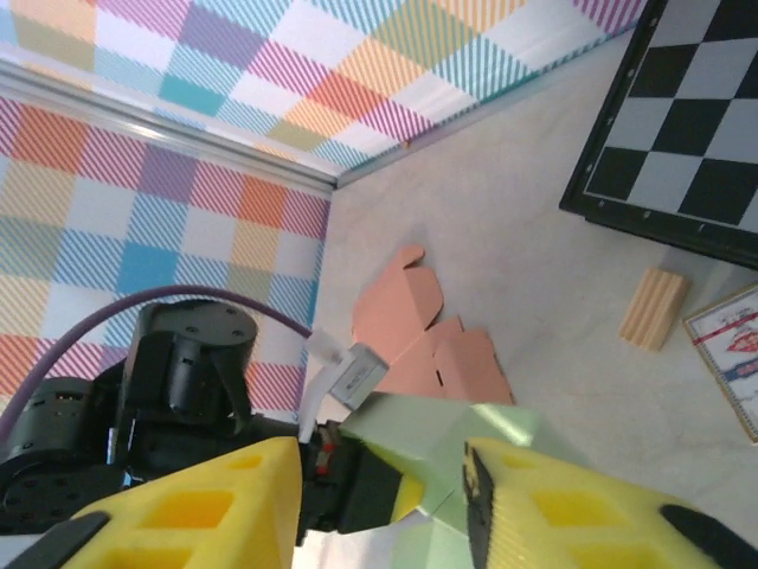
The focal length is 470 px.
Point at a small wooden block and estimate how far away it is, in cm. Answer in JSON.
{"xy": [651, 308], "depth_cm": 35.1}
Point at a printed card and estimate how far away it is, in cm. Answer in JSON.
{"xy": [734, 350], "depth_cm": 29.8}
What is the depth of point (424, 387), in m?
0.555
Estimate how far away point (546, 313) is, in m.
0.447
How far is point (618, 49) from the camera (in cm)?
44.5
